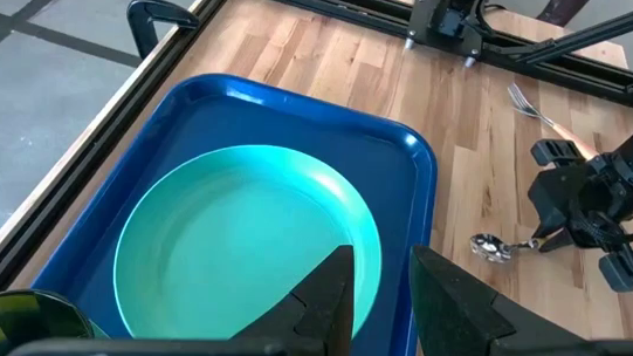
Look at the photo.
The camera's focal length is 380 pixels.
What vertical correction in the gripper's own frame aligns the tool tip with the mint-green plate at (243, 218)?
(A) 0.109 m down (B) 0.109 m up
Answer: (A) 0.109 m down
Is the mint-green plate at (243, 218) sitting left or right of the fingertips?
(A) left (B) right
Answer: (A) left
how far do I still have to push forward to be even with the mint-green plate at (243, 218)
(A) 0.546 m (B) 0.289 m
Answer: (B) 0.289 m
